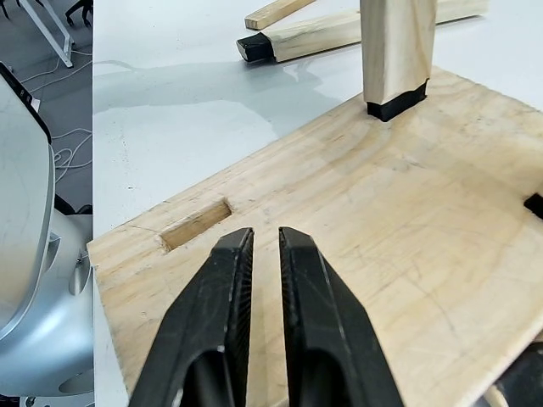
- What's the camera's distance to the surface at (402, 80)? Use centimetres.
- 15.4 centimetres from the camera.
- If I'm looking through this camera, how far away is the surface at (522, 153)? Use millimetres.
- Approximately 136 millimetres.
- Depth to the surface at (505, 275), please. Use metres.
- Close to 0.104 metres.
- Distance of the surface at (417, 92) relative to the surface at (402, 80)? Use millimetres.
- 18 millimetres or so.
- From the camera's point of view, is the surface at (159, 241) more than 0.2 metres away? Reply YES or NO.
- NO
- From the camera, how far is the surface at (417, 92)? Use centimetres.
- Approximately 16.4 centimetres.
